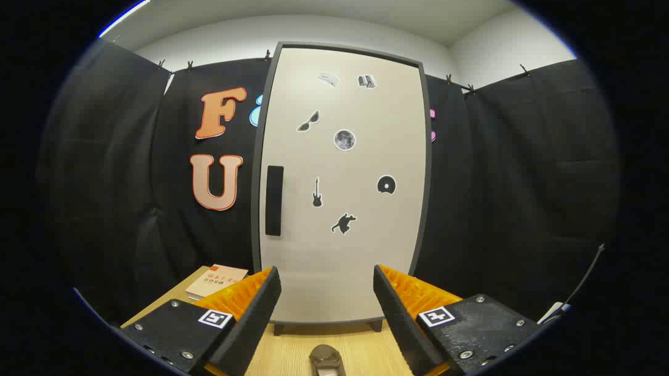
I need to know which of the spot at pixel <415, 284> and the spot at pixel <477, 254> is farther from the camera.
The spot at pixel <477, 254>
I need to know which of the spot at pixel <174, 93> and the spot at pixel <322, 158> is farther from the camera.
The spot at pixel <174, 93>
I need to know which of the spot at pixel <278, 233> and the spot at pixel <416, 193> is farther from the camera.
The spot at pixel <416, 193>
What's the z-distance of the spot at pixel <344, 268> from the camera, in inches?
15.6 inches
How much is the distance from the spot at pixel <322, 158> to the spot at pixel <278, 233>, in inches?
6.9 inches
